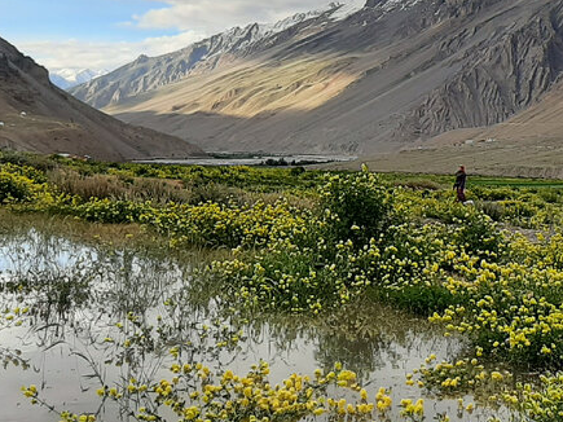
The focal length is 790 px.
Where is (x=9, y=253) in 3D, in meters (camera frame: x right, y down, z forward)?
(-4.73, 0.69, 14.71)

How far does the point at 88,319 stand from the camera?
33.6 feet

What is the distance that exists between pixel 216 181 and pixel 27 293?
20.3m

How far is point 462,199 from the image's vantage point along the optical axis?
27315 millimetres

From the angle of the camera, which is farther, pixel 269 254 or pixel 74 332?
pixel 269 254

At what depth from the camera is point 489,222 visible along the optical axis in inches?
592

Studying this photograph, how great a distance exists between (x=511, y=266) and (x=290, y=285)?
330cm

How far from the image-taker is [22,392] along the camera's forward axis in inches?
301

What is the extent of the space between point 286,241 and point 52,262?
13.0 ft

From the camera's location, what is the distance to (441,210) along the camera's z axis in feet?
77.3

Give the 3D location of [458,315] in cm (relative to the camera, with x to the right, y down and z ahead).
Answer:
(238, 138, 1047)

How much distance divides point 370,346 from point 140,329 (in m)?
2.71

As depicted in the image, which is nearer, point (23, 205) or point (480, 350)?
point (480, 350)

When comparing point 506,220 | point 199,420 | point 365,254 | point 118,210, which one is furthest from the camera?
point 506,220

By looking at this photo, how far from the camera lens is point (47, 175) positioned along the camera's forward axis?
27314mm

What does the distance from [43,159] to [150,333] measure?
92.5ft

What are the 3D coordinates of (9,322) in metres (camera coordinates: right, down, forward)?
(-3.18, 1.29, 9.99)

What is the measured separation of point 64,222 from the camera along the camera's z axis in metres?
19.0

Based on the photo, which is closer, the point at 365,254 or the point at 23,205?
the point at 365,254

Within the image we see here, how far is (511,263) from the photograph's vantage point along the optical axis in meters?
12.3

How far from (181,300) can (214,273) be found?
1.74 meters

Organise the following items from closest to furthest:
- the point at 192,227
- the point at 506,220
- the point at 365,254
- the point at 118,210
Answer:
the point at 365,254 < the point at 192,227 < the point at 118,210 < the point at 506,220

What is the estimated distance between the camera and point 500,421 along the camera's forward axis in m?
6.67
